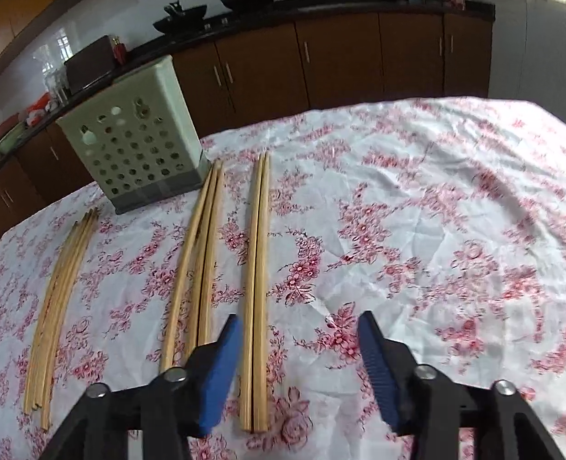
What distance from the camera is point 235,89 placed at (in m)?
1.276

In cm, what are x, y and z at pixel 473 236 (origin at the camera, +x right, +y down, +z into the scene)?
(14.5, 0.3, 17.9)

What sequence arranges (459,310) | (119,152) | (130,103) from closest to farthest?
(459,310) < (130,103) < (119,152)

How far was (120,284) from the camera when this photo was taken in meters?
0.222

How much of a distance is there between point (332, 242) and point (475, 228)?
116 millimetres

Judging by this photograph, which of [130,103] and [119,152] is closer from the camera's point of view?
[130,103]

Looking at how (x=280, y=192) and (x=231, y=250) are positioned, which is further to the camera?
(x=280, y=192)

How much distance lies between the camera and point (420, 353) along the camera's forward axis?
134 millimetres

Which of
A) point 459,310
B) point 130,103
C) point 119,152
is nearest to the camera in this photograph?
point 459,310

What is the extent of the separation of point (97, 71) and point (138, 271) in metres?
2.021

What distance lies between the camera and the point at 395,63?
1.212 meters

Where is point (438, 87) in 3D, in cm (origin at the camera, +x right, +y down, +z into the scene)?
(87.1, -83.8, 129.5)

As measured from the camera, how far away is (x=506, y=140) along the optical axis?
27.0 cm

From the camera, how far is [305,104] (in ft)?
4.502

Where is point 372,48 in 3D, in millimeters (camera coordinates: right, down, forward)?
(433, -928, 1157)

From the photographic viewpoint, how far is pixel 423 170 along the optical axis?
0.249 metres

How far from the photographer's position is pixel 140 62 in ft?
3.594

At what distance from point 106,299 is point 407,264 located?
0.251 m

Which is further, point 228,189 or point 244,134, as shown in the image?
point 244,134

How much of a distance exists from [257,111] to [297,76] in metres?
0.275

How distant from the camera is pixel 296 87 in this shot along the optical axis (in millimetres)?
1301

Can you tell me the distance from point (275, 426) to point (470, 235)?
18.8 centimetres

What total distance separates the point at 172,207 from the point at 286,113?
126.6 centimetres
